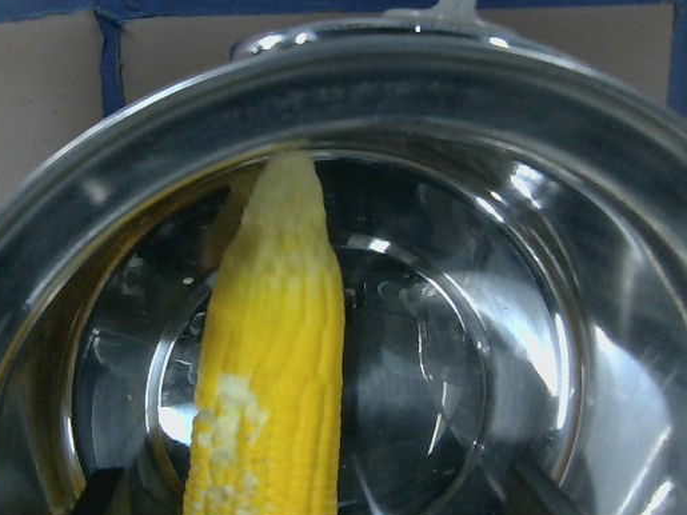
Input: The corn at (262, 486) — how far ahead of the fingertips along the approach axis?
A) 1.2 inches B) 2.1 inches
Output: A
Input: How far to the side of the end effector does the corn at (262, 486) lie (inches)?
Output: Left by 0.5 inches
